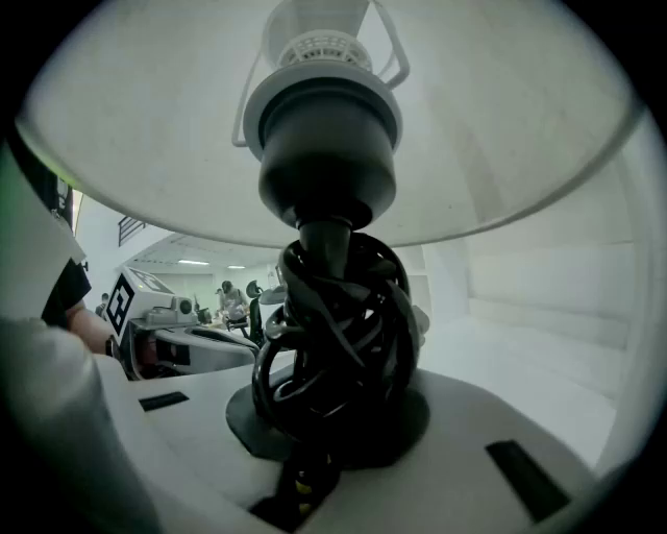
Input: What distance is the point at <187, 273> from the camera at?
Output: 274.9 centimeters.
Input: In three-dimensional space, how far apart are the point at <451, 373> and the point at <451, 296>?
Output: My estimate is 41.1 centimeters.
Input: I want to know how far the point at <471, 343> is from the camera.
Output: Around 42.4 centimeters.
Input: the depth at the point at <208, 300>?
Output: Looks like 281.9 centimeters.
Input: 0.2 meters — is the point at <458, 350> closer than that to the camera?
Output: no
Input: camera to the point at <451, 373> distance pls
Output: Maybe 34.0 centimeters.
